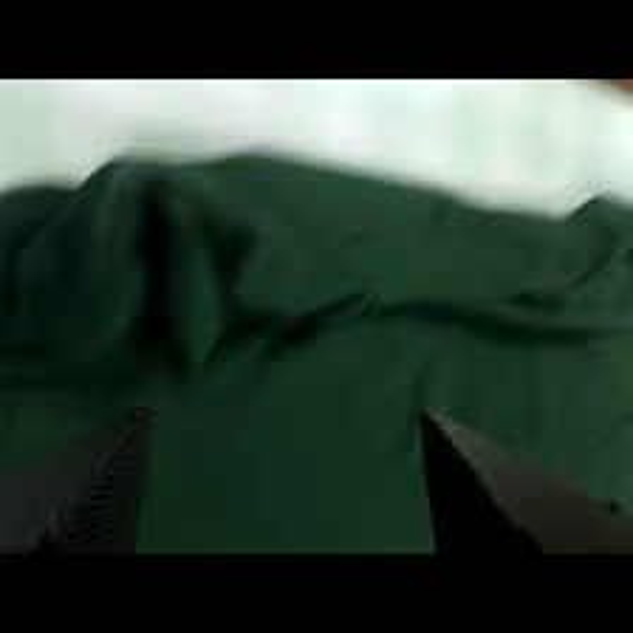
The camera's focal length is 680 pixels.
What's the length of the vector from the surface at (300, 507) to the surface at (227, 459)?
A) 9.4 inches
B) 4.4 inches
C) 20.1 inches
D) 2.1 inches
D
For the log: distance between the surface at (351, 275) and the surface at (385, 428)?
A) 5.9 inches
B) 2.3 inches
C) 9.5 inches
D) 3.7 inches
D
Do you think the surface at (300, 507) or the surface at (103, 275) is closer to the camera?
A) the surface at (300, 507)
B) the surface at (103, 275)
B
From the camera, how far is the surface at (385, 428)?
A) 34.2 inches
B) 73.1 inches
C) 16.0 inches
C
